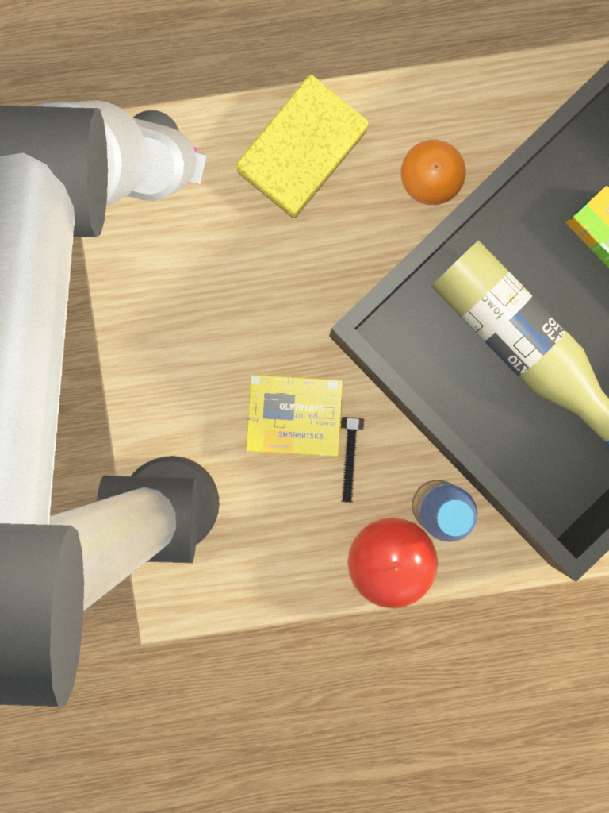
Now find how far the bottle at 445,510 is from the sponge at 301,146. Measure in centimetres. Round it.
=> 36
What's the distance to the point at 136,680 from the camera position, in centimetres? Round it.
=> 189
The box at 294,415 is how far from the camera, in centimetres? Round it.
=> 118
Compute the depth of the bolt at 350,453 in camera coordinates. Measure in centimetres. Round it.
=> 119
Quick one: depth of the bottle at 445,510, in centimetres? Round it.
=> 106
